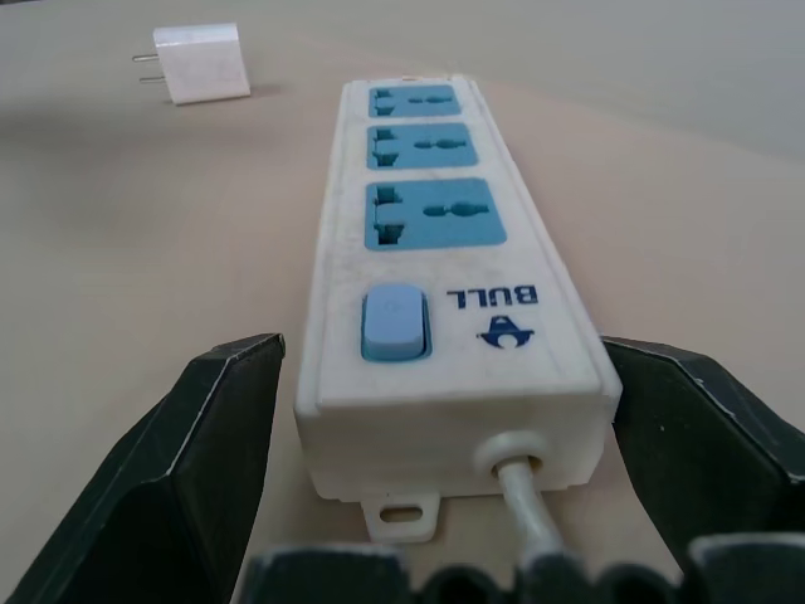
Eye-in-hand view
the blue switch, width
1.1 cm
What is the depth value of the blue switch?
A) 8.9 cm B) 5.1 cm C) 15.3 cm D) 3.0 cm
A)
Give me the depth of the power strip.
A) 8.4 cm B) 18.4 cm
A)
